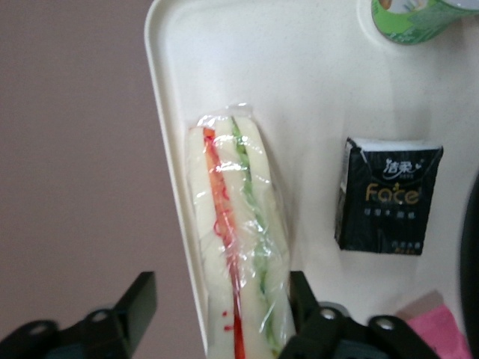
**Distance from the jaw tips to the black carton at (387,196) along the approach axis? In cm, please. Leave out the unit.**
2.6

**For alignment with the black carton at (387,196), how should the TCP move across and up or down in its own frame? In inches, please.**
3.8 to the right; 1.6 up

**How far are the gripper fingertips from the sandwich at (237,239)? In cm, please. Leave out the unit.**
2.6

